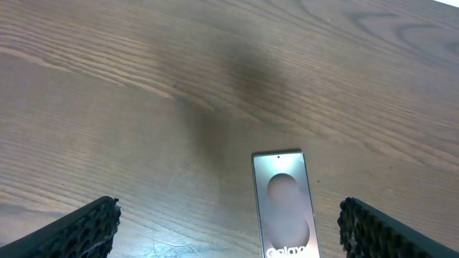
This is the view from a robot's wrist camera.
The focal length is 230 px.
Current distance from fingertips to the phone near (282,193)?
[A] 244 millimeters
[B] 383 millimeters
[A] 244 millimeters

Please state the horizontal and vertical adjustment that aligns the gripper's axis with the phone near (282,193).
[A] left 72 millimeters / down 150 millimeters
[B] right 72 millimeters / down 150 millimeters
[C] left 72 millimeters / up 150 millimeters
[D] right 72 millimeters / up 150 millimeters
[B] right 72 millimeters / down 150 millimeters

